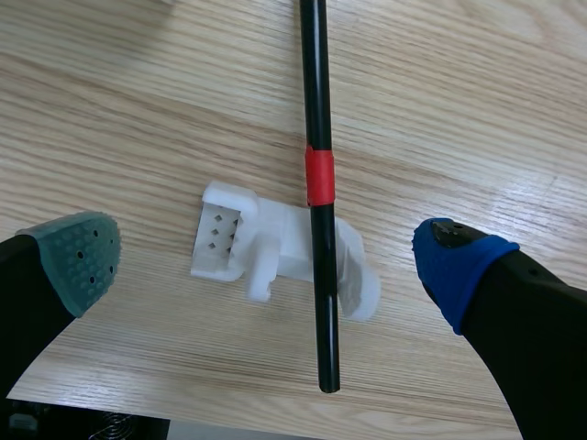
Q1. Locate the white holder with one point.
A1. x=274, y=247

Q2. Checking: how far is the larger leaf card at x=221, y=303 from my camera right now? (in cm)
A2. larger leaf card not visible

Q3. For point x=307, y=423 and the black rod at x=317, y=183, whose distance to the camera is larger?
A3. point x=307, y=423

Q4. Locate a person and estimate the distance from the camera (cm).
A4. can't see any person

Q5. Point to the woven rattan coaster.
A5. woven rattan coaster not visible

